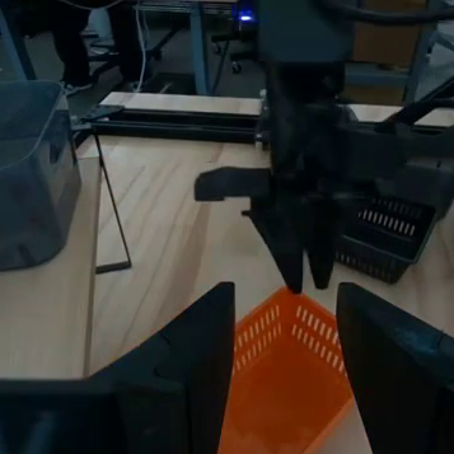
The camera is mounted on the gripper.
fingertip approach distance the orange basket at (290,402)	7.8 inches
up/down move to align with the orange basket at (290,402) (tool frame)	down by 8.4 inches
